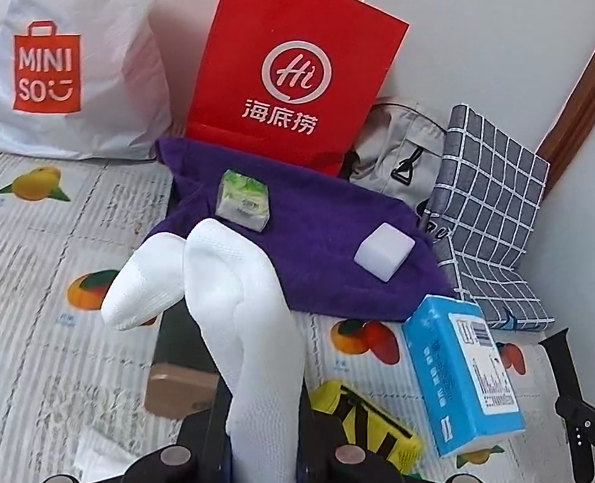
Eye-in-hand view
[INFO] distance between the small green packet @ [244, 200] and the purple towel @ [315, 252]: 102 millimeters
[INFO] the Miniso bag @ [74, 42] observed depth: 279 millimeters
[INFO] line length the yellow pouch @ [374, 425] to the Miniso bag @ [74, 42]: 434 millimeters
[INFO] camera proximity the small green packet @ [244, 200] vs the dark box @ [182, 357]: The dark box
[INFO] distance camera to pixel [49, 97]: 311 millimeters
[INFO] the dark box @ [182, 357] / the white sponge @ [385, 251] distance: 291 millimeters
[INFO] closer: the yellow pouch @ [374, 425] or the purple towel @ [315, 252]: The yellow pouch
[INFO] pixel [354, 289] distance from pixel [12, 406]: 313 millimeters
